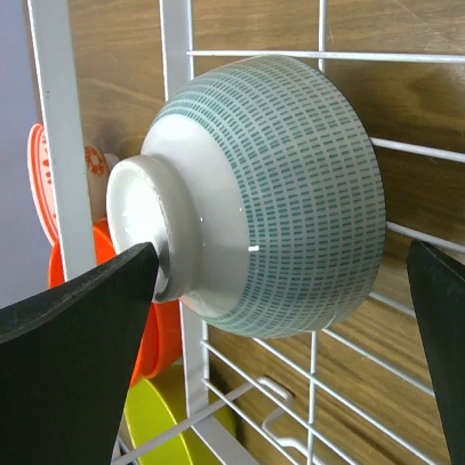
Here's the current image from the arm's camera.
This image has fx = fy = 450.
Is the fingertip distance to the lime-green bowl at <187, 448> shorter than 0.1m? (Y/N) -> N
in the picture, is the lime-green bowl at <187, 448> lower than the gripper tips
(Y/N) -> Y.
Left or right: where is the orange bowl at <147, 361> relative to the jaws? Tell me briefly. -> With the gripper as reference, the orange bowl at <147, 361> sits to the left.
